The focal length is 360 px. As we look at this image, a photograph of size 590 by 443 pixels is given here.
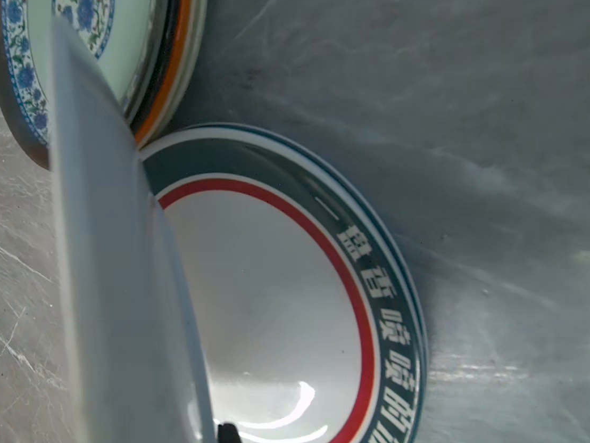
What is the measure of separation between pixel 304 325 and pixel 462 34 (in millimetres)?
113

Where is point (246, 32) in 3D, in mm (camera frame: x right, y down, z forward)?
(-23, -79, 163)

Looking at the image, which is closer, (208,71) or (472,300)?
(472,300)

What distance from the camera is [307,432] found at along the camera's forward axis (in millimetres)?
161

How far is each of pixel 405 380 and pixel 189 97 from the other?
150mm

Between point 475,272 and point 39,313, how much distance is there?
317mm

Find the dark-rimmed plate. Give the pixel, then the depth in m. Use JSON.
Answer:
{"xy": [284, 315], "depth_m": 0.161}

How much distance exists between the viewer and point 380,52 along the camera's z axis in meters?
0.147

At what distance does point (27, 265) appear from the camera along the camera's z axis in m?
0.265

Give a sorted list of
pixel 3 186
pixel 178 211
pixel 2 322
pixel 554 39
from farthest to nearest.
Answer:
pixel 2 322
pixel 3 186
pixel 178 211
pixel 554 39

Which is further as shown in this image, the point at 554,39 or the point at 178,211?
the point at 178,211

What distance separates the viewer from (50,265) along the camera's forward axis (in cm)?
25.1

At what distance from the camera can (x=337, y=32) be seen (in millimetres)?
151

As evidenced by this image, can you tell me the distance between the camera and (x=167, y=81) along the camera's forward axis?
0.143 meters

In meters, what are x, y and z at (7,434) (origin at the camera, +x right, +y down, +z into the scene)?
(-0.332, 0.234, 0.340)

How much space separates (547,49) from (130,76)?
0.479 ft

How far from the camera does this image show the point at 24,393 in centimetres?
30.4

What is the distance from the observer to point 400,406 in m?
0.139
